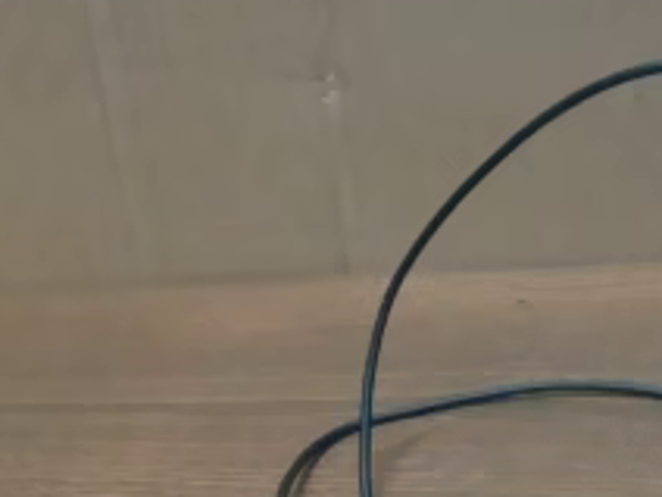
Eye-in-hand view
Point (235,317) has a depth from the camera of 61.3 centimetres.
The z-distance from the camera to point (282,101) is 62.7 centimetres.
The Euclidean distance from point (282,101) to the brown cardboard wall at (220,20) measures 6.0 centimetres.
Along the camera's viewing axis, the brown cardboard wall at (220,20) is 61.9 centimetres out.
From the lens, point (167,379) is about 54.9 centimetres away.
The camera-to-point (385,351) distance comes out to 54.7 centimetres.
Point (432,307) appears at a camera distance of 58.9 centimetres.
